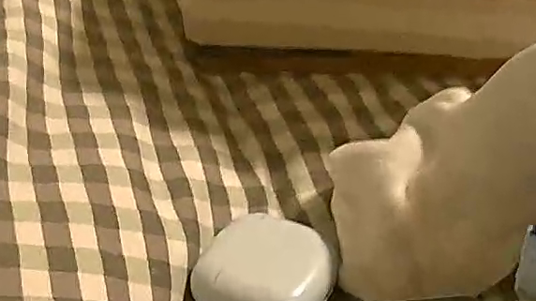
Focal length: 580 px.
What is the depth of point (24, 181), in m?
0.195
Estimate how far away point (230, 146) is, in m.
0.261
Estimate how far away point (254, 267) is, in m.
0.206
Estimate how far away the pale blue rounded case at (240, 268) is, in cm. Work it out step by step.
Physical span ≈ 5.2 cm
Edges: (189, 279), (331, 250)
Span in pixels = sqrt((331 - 189)^2 + (279 - 250)^2) = 145 px
Depth = focal length * physical span / span in pixels = 580 * 5.2 / 145 = 20.8 cm
